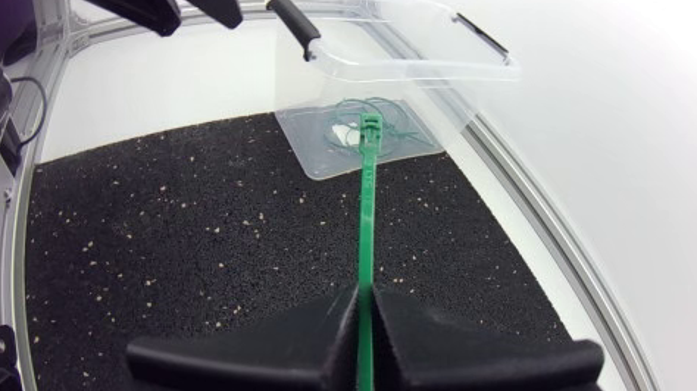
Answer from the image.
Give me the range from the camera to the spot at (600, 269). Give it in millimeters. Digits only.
404
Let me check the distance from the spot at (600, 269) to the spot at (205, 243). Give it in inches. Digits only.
21.6
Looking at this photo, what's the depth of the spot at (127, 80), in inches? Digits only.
17.4
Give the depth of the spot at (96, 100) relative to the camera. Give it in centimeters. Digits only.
39.8
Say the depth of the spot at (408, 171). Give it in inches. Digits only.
17.7
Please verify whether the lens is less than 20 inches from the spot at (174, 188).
yep
